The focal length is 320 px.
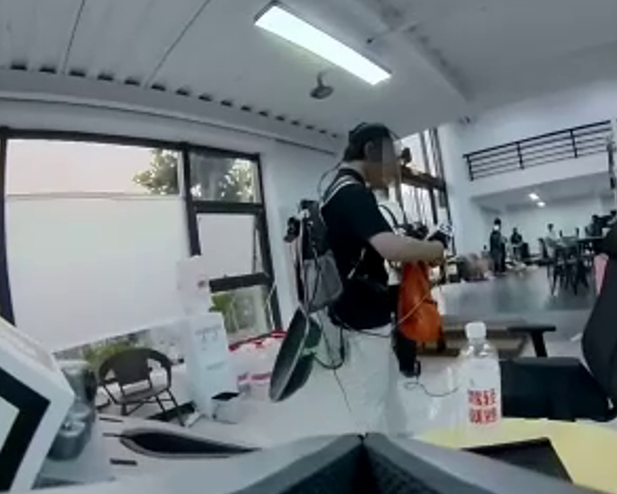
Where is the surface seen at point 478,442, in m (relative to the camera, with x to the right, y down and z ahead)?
(0.260, 0.308, 0.399)

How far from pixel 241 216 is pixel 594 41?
13.475 ft

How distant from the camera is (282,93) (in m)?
3.225

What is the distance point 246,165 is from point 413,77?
2.104 m

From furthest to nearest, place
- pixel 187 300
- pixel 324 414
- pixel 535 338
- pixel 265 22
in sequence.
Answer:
pixel 187 300, pixel 324 414, pixel 265 22, pixel 535 338

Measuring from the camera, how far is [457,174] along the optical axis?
544.2cm

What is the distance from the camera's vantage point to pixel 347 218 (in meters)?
1.176

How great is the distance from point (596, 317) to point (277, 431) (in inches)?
81.00

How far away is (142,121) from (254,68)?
1.154 meters

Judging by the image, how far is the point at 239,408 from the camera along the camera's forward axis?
2375 millimetres

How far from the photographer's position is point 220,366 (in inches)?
101.05

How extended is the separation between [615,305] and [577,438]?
3.065ft

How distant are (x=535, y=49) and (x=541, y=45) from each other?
8.3 cm

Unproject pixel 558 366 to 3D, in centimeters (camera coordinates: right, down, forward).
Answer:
(86.9, 41.0, 85.5)

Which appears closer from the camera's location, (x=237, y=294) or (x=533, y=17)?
(x=533, y=17)

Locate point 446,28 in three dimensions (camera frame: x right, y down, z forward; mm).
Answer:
(1057, -1845, 2242)

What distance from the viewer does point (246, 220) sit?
12.367ft

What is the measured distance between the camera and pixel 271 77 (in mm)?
2906

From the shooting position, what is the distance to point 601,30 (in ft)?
6.110

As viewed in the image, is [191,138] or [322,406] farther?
[191,138]

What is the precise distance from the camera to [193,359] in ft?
8.153

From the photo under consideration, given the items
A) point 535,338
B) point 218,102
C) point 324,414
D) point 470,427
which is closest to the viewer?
point 470,427

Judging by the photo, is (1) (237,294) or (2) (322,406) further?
(1) (237,294)
